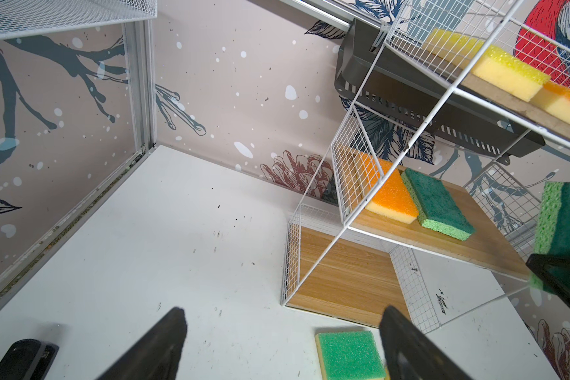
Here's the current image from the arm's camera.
In the gripper's frame of reference, is the yellow sponge near (498,68) up or down from the jaws' axis, and how much? (Unit: mm) Tell me briefly.

Go 91 millimeters up.

how far forward along the tool axis is the yellow sponge near (498,68) relative to the finger tips
(Unit: mm) Tell me briefly.

Looks like 146 millimeters.

Say whether the yellow sponge near (498,68) is left of the gripper. True or false?

False.

